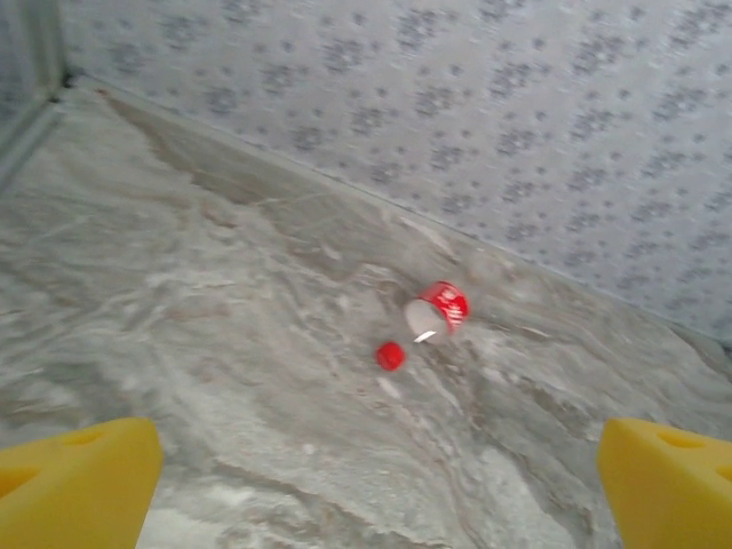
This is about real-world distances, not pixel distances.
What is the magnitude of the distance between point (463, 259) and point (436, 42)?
0.298 m

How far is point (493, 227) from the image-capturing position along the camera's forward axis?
686 millimetres

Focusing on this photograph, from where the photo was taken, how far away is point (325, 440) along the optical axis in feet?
1.480

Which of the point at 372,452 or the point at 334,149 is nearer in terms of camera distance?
the point at 372,452

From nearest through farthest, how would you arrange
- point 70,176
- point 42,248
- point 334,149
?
point 42,248 < point 70,176 < point 334,149

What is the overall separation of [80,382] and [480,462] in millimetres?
416

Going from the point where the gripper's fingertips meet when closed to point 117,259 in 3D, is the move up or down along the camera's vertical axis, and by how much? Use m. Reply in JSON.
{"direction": "up", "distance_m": 0.051}

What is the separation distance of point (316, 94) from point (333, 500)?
44.7cm

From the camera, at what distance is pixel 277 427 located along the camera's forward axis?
1.438 ft

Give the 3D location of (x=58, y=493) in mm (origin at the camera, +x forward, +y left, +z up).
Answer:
(66, 46, -32)

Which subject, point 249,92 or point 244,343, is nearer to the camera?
point 244,343

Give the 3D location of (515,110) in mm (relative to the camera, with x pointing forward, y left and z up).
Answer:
(519, -167, 191)

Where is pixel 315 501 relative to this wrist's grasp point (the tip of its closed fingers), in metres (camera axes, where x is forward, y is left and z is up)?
(0.327, 0.055, -0.178)

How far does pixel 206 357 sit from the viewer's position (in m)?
0.442

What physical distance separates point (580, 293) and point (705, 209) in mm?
208

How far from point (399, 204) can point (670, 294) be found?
0.500 meters

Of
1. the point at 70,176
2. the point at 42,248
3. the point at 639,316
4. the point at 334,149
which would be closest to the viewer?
the point at 42,248

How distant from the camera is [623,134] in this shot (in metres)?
0.525

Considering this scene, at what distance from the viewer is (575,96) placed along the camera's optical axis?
1.622ft

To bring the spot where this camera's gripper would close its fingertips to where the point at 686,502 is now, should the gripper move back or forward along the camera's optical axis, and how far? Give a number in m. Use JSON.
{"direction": "back", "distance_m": 0.025}

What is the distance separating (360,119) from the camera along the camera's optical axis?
1.829ft

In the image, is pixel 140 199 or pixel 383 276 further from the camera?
pixel 383 276

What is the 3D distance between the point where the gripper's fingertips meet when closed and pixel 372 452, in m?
0.401

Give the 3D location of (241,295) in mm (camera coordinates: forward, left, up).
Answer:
(488, 141, -22)

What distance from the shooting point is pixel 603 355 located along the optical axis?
2.235ft

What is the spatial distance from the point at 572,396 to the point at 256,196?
50.1 cm

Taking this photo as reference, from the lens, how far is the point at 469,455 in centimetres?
50.9
